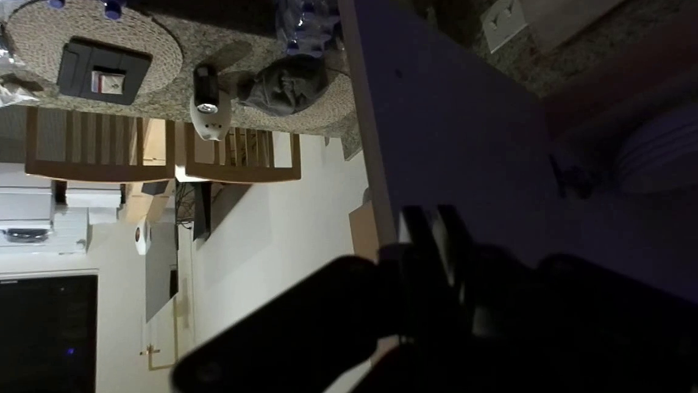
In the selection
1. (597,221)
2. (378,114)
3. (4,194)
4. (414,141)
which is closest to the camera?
(378,114)

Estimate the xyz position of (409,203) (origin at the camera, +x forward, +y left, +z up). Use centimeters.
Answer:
(32.9, -4.5, -0.5)

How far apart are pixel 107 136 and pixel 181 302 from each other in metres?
2.47

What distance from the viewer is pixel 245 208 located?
8.964 ft

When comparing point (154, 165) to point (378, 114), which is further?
point (154, 165)

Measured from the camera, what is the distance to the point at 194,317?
148.50 inches

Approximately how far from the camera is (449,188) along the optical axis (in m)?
0.38

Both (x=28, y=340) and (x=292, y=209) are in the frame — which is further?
(x=28, y=340)

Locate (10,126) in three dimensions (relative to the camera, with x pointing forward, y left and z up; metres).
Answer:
(2.827, 2.128, 0.442)

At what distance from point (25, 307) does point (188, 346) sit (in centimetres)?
126.2

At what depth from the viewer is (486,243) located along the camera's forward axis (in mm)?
394

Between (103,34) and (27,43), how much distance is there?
0.560ft

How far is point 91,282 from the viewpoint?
372.2 centimetres

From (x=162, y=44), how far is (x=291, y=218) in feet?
3.93

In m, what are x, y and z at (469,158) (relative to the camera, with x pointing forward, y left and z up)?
(0.426, -0.115, 0.036)

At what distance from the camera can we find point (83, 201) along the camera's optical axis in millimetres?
3524

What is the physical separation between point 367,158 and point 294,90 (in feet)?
3.17

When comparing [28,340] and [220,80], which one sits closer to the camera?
[220,80]

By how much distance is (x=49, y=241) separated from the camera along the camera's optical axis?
11.715ft

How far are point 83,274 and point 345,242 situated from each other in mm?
2986

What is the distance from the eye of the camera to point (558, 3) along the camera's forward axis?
2.890ft

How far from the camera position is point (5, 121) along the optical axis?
2.77 metres

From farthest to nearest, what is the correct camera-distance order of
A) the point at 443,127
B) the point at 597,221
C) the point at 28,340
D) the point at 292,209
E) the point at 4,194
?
the point at 28,340
the point at 4,194
the point at 292,209
the point at 597,221
the point at 443,127
